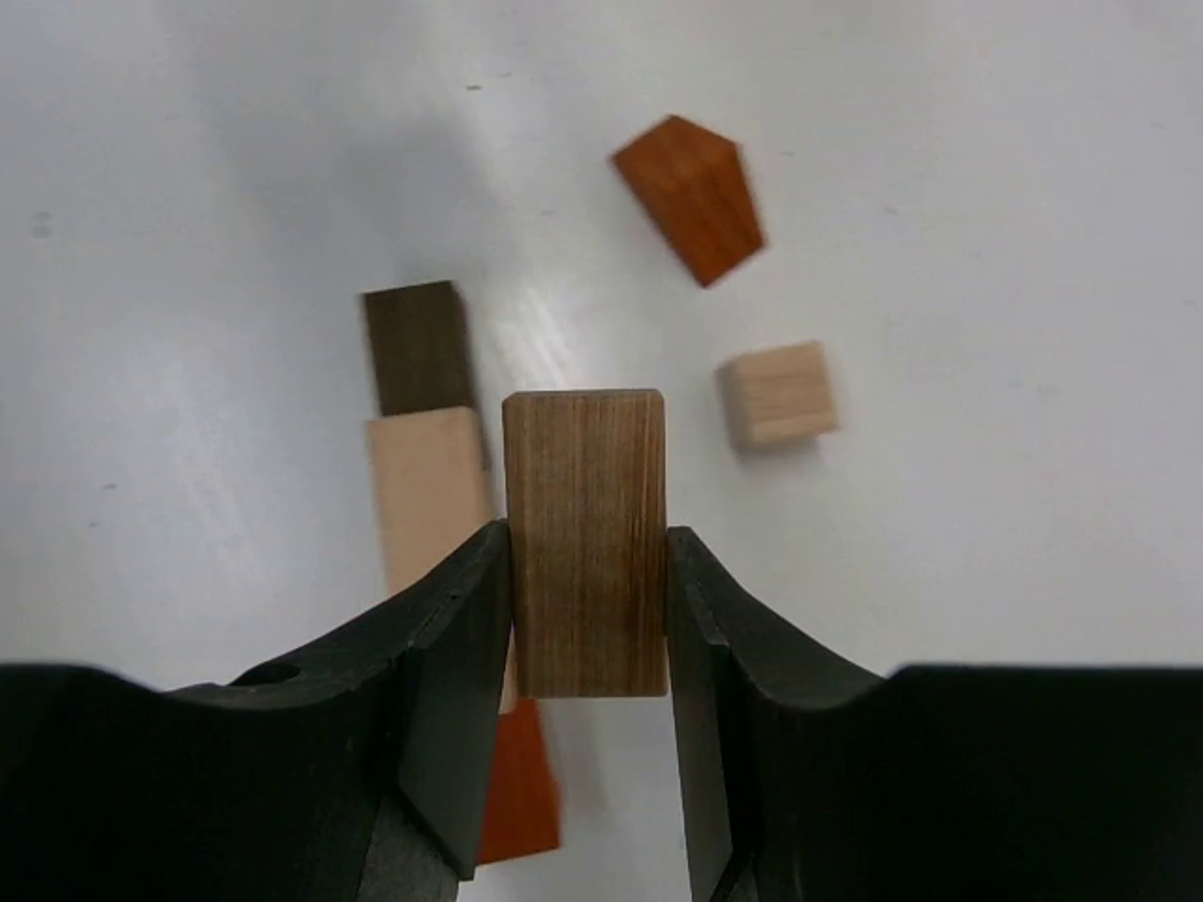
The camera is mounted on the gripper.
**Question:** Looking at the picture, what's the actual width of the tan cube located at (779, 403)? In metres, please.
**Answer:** 0.035 metres.

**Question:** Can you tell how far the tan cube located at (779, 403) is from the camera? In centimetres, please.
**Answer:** 23.4 centimetres.

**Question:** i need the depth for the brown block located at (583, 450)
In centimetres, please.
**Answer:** 13.7 centimetres.

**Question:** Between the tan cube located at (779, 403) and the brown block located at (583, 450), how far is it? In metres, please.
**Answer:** 0.113 metres.

